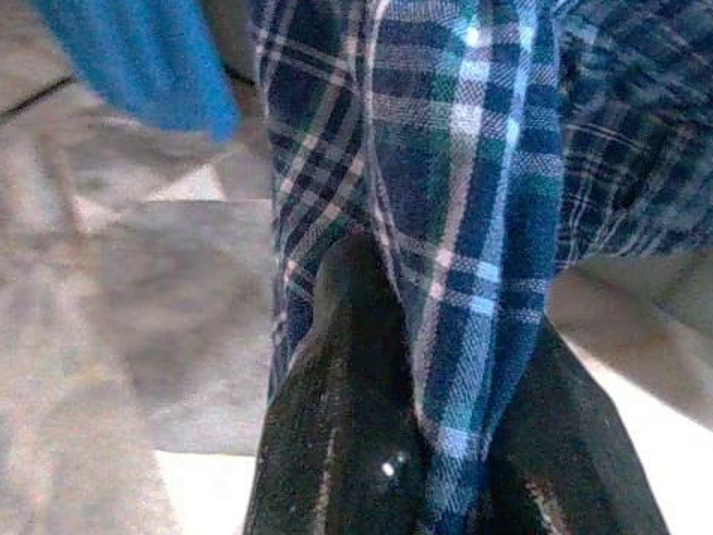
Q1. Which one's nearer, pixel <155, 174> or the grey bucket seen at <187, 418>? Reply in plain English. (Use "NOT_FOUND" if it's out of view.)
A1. NOT_FOUND

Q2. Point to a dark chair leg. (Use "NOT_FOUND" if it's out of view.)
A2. NOT_FOUND

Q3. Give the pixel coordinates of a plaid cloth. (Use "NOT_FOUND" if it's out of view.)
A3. <459, 221>

